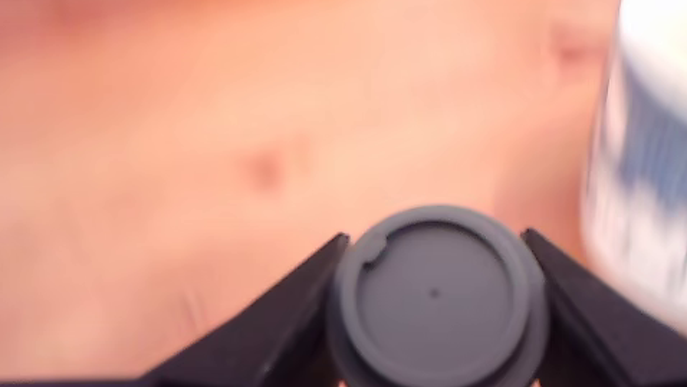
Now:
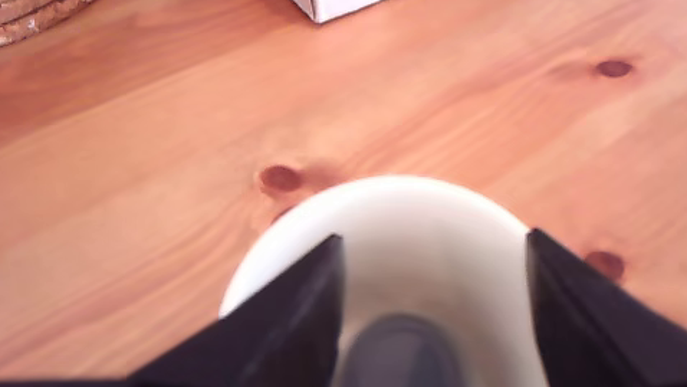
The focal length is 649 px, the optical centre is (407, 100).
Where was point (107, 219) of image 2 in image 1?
[430, 33]
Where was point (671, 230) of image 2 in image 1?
out of view
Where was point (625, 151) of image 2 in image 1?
out of view
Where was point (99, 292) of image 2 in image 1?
[431, 76]
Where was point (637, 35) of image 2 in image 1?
out of view
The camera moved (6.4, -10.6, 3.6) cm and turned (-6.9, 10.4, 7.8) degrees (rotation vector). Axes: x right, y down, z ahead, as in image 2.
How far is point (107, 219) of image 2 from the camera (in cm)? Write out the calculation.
In image 1: (430, 33)
Lens distortion: small
With the camera's turn undone = (430, 33) rotated by (6.9, -10.4, -7.8) degrees = (296, -43)
Shift in y = -43 − 219 = -262 px
Pixels from centre = -43 − 100 = -143 px
Depth = (focal length × move down − pixels from centre × move ahead) / shift = (649 × (-10.6) − (-143) × 3.6) / (-262) = (-6879.4 − (-514.8)) / (-262) = -6364.6 / (-262) = 24.3 cm
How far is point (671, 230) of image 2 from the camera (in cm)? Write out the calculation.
In image 1: out of view, so can't triangulate
Estimated depth ≈ 25.5 cm
